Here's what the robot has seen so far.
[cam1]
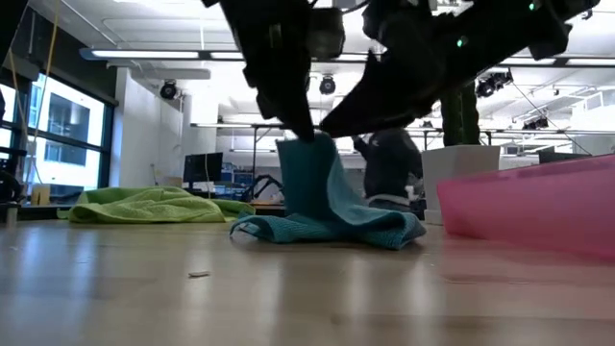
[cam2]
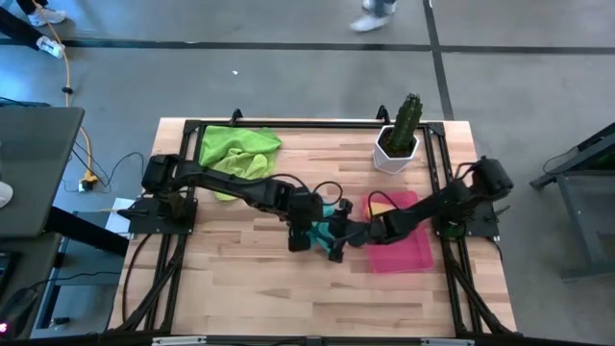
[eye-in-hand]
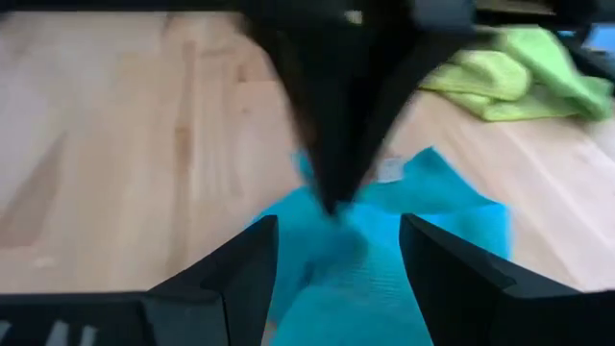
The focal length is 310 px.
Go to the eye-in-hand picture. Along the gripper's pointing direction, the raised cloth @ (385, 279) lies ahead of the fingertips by 7 cm.
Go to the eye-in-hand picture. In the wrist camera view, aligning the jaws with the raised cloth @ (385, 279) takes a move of 4 cm to the right and 8 cm down.
